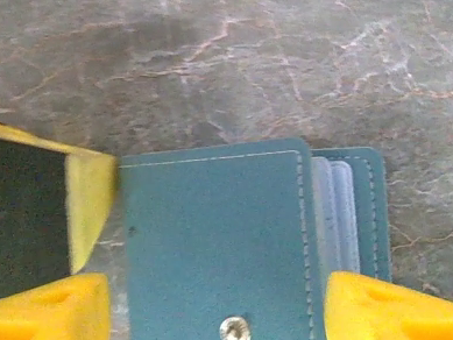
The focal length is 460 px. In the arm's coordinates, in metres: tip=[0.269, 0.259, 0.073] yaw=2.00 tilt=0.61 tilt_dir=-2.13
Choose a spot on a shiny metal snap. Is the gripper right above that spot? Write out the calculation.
Shiny metal snap: at (235, 332)
Spot straight below the gripper: (281, 237)
Error right in the picture ~ -0.007 m
Error up in the picture ~ -0.023 m
Picture right, in the arm's axes = (cos(yaw), sin(yaw)) = (cos(2.00), sin(2.00)) = (-0.416, 0.909)
Picture up, in the arm's axes = (-sin(yaw), cos(yaw)) = (-0.909, -0.416)
Move = error right * picture right + error up * picture up = -0.007 * (-0.416, 0.909) + (-0.023) * (-0.909, -0.416) = (0.024, 0.003) m
Target = tip + move = (0.269, 0.259) + (0.024, 0.003) = (0.293, 0.262) m
Length of the move = sqrt(0.024**2 + 0.003**2) = 0.024 m
Lined up (within 0.02 m)? 0.024 >= 0.02, so no
